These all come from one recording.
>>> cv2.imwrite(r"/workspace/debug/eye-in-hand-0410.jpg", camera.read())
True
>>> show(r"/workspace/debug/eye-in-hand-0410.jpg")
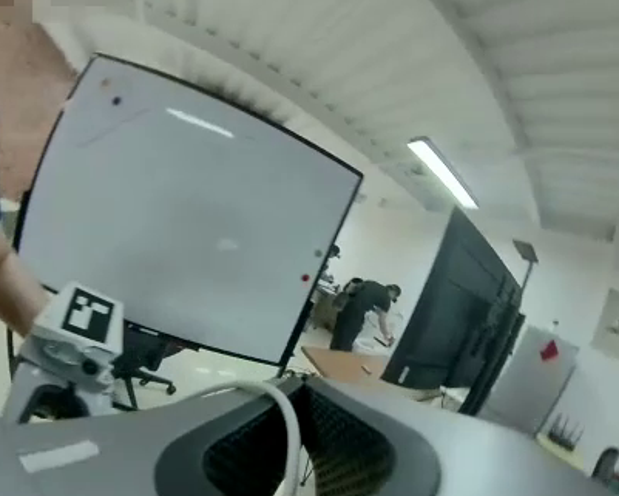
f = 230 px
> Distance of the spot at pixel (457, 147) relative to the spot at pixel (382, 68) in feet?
3.6
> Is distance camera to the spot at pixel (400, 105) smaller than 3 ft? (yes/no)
no
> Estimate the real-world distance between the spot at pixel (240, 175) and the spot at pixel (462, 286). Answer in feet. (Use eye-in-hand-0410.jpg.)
3.1
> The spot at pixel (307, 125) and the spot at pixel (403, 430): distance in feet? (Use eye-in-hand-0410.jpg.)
11.1
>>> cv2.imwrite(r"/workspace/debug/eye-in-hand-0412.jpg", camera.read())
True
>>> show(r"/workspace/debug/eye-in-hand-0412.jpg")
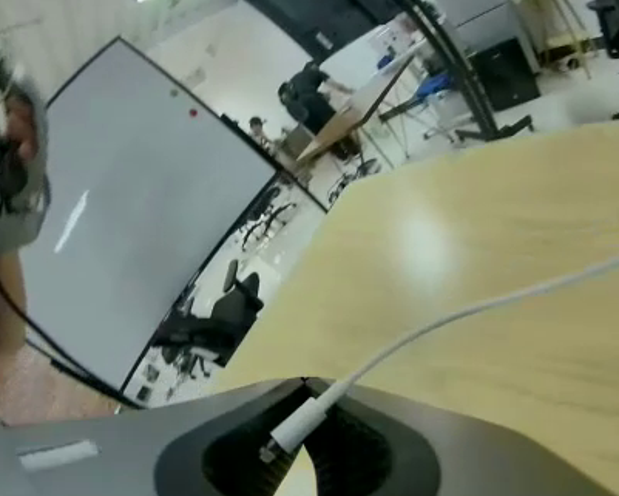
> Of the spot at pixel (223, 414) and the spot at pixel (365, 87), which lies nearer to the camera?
spot at pixel (223, 414)
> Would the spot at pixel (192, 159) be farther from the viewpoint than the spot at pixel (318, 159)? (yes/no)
no
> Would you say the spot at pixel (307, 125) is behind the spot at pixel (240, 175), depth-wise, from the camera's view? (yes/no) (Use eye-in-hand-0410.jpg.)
yes
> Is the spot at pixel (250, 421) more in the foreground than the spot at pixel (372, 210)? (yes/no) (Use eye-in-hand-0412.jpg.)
yes
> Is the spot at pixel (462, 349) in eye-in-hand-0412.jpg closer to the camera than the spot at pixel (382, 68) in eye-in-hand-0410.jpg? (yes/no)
yes
